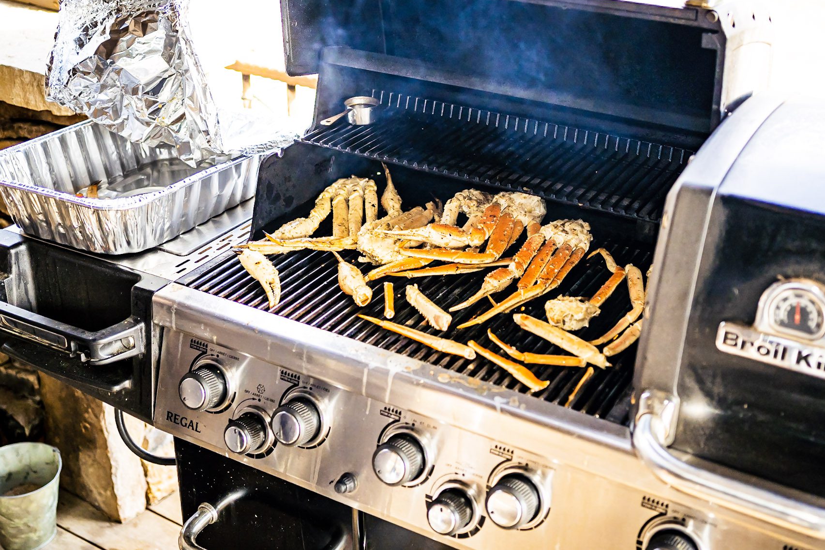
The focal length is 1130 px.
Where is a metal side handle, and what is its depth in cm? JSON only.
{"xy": [772, 501], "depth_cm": 120.5}
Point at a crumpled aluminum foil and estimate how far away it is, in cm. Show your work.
Position in the image: (145, 77)
Endpoints: (59, 13), (258, 152)
Apparent span = √((258 - 59)² + (152 - 13)²) = 243 px
Actual span ≈ 39.7 cm
Distance = focal length × actual span / apparent span = 1130 × 39.7 / 243 = 184.6 cm
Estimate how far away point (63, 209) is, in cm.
165.3
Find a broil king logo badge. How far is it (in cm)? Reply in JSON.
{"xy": [797, 334], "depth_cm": 121.0}
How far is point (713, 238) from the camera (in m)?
1.24
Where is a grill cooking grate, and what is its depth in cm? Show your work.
Position in the image: (340, 317)
Endpoints: (181, 281), (633, 352)
Apparent span = √((633 - 181)² + (352 - 281)²) = 458 px
Actual span ≈ 63.7 cm
Distance = focal length × actual span / apparent span = 1130 × 63.7 / 458 = 157.2 cm
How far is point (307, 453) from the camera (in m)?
1.51
